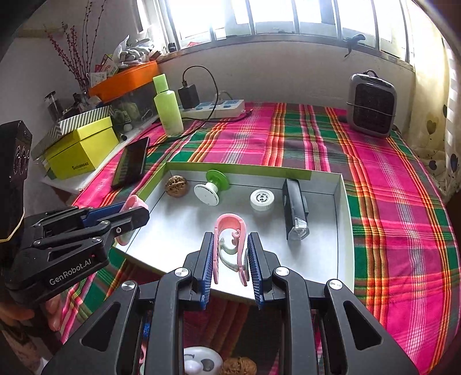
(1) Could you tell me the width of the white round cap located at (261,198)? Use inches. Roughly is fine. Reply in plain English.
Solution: Edge to edge, the white round cap located at (261,198) spans 1 inch.
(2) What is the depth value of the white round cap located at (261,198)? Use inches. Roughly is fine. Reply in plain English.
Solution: The white round cap located at (261,198) has a depth from the camera of 8 inches.
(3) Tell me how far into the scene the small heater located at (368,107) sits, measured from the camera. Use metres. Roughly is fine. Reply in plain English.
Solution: Seen from the camera, the small heater located at (368,107) lies at a depth of 0.25 metres.
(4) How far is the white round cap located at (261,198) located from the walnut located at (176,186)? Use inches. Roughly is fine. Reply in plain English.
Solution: The actual distance between the white round cap located at (261,198) and the walnut located at (176,186) is close to 4 inches.
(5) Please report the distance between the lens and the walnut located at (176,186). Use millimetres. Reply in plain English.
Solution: The walnut located at (176,186) appears at a camera distance of 227 millimetres.
